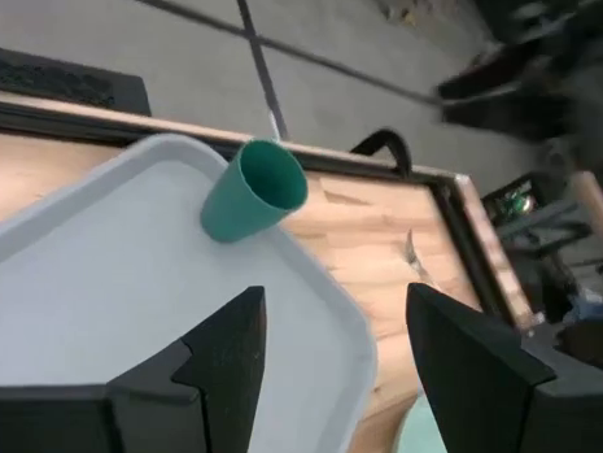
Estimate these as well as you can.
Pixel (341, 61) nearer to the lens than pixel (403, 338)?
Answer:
No
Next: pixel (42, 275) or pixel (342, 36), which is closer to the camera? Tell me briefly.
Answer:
Pixel (42, 275) is the nearer one.
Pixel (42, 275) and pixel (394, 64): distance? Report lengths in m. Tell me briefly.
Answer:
Roughly 3.52m in a straight line.
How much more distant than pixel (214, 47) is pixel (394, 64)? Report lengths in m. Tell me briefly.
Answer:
Something like 1.39m.
